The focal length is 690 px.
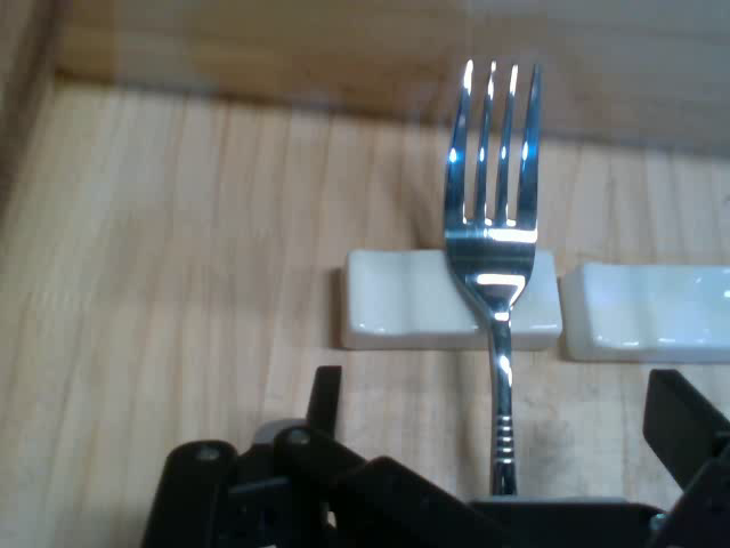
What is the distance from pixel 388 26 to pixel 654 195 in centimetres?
12.8

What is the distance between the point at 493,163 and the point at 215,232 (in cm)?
10.7

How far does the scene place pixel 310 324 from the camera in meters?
0.245

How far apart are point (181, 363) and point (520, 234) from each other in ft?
0.409

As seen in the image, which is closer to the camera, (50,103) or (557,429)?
(557,429)

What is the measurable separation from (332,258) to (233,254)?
0.120 ft

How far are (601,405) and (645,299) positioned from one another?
1.59 inches

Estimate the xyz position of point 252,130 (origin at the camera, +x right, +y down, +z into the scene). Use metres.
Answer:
(-0.045, -0.057, 0.276)

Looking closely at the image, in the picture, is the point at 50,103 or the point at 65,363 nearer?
the point at 65,363

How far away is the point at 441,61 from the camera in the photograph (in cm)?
25.1

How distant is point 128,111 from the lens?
274mm

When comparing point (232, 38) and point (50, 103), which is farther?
point (50, 103)

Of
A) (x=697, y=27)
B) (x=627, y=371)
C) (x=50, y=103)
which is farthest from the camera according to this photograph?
(x=50, y=103)

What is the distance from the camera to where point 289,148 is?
0.274 metres

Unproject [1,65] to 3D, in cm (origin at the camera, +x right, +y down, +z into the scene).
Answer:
(-11.4, -6.5, 21.8)

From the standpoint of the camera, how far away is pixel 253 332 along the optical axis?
242 millimetres

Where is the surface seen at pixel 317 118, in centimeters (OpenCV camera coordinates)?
(-2.0, -6.3, 28.1)

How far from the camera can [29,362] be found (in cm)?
23.2

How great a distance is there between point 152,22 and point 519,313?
164 mm

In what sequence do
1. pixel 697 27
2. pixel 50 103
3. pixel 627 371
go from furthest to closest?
pixel 50 103 > pixel 627 371 > pixel 697 27

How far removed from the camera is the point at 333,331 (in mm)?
245

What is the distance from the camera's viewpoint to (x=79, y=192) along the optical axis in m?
0.259

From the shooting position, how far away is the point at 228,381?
0.235m
